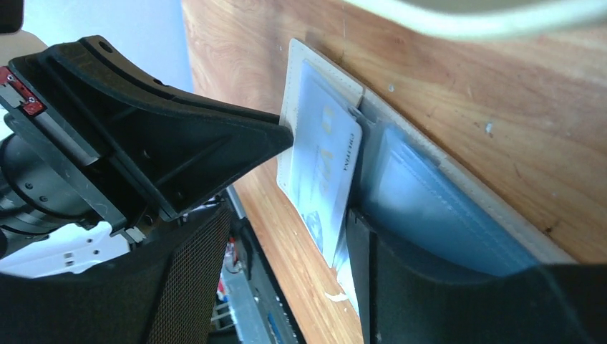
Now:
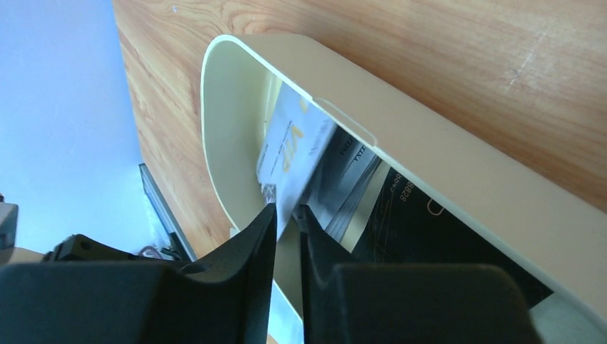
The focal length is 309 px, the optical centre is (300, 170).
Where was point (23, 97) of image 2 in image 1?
[92, 30]
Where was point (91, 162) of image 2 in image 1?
hidden
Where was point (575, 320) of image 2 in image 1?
out of view
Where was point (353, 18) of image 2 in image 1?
out of view
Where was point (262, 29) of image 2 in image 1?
out of view
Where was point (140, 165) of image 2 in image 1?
hidden
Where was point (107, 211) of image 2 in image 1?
hidden
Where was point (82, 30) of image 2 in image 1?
out of view
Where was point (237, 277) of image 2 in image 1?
on the gripper
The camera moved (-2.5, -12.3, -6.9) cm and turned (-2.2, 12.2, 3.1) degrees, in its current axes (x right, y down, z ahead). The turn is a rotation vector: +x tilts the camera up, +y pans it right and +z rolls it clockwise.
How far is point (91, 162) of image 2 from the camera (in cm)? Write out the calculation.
Same point in image 1: hidden, so can't triangulate
Estimated depth ~ 63.4 cm
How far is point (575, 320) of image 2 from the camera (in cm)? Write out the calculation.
Same point in image 1: out of view, so can't triangulate
Estimated depth ~ 8.1 cm
